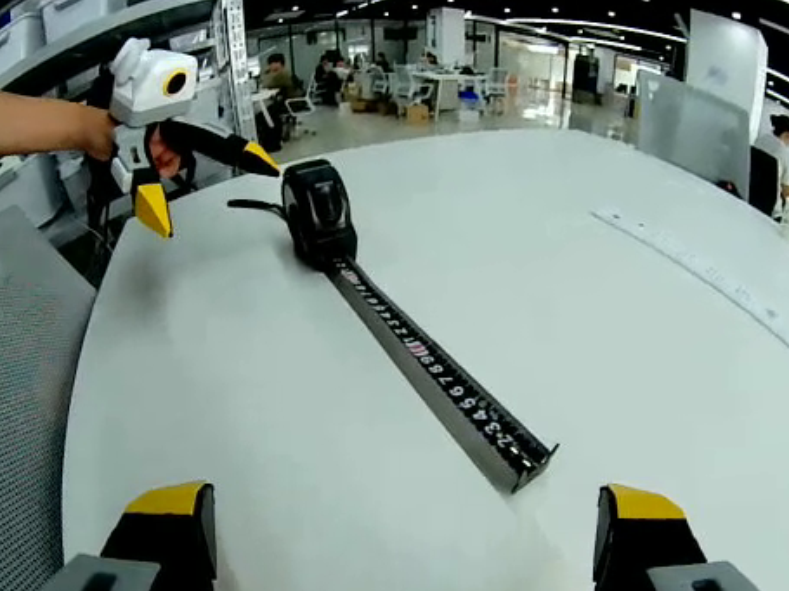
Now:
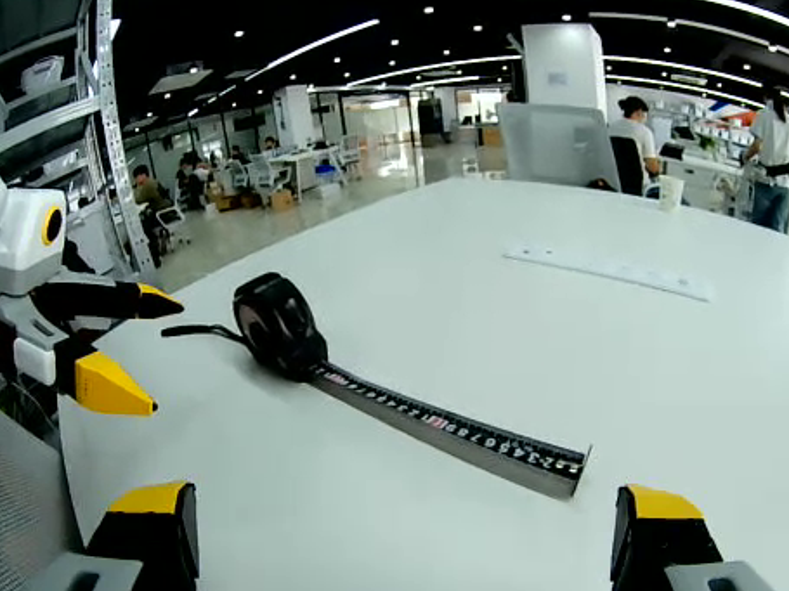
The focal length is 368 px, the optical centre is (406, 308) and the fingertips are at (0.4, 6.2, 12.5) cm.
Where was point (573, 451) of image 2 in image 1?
[538, 442]
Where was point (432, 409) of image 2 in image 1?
[420, 334]
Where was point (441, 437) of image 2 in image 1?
[412, 366]
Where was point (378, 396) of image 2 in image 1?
[379, 304]
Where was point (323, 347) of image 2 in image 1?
[353, 244]
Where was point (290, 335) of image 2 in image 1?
[318, 221]
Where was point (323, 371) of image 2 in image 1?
[343, 266]
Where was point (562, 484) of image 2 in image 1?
[507, 473]
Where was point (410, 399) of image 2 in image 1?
[405, 316]
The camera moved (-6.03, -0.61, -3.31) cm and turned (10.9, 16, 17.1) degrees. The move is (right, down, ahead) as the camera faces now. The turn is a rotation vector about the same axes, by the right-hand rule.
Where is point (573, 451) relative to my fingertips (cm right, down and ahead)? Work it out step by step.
Match in image 1: (538, 442)
Lens distortion: too large to triangulate
Depth: about 19.4 cm
Right of the camera: about 10.1 cm
Down from the camera: about 8.7 cm
From the fingertips = (right, down, depth) - fingertips = (10.1, 8.7, 19.4) - (0.4, 6.2, 12.5) = (9.7, 2.5, 6.9) cm
Is that point where the fingertips would close? no
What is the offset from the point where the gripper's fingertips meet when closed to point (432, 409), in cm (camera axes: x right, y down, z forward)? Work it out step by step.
Match in image 1: (420, 334)
Lens distortion: small
Corrected for the turn = (420, 334) rotated by (-10.9, -16, -17.1) degrees = (334, 417)
Disparity in x = 334 - 432 = -98 px
Pixels from centre = 334 - 406 = -72 px
Depth = (focal length * move right - pixels from centre * move ahead) / disparity = (368 * (-6.03) - (-72) * (-3.31)) / (-98) = (-2219.04 - 238.32) / (-98) = -2457.36 / (-98) = 25.1 cm
Right of the camera: about 1.8 cm
Down from the camera: about 7.1 cm
From the fingertips = (right, down, depth) - fingertips = (1.8, 7.1, 25.1) - (0.4, 6.2, 12.5) = (1.4, 0.9, 12.6) cm
Is that point where the fingertips would close? no
